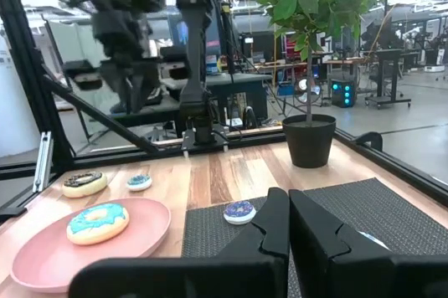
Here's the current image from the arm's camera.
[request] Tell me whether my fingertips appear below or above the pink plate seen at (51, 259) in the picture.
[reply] In the picture, the fingertips are above the pink plate seen at (51, 259).
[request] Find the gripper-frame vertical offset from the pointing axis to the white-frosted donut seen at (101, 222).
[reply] Move 17.4 centimetres down.
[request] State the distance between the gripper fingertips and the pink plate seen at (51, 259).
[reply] Roughly 40.2 centimetres.
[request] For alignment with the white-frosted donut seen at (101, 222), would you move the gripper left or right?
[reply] The answer is left.
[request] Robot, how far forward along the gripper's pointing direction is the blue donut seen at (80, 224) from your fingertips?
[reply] 23.1 centimetres along the approach axis.
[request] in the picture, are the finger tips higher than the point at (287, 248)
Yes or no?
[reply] Yes.
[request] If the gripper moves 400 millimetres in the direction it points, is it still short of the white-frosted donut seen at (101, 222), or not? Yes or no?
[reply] no
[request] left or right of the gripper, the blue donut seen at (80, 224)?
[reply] That's left.
